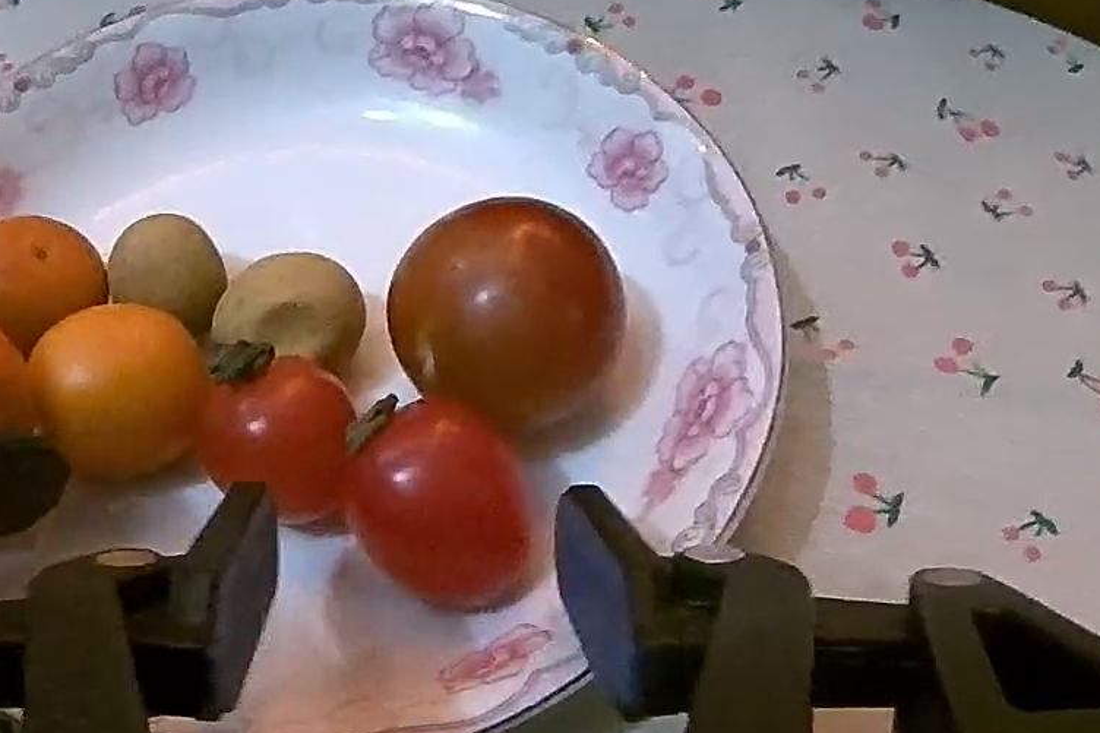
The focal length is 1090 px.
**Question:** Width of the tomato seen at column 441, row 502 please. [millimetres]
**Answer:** Maybe 35 millimetres.

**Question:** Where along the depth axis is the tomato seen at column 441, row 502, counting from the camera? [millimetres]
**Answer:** The camera is 165 millimetres from the tomato seen at column 441, row 502.

